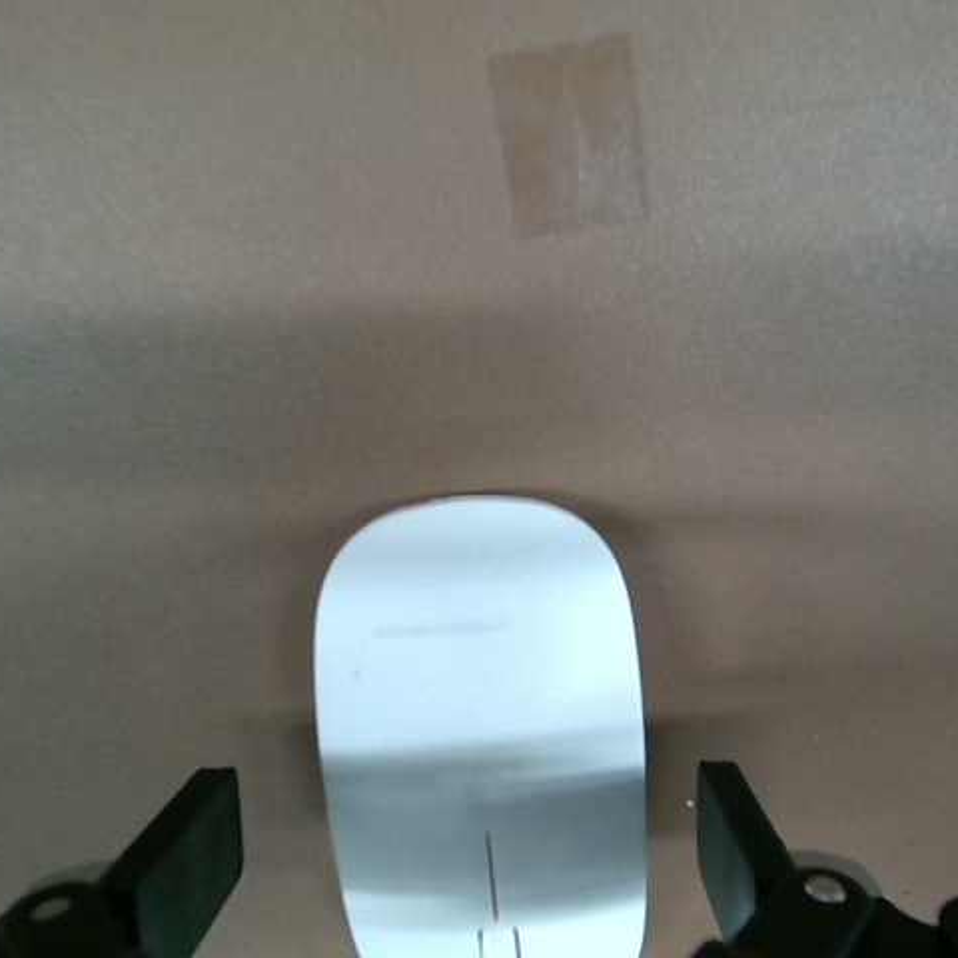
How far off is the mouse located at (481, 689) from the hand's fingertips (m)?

0.034

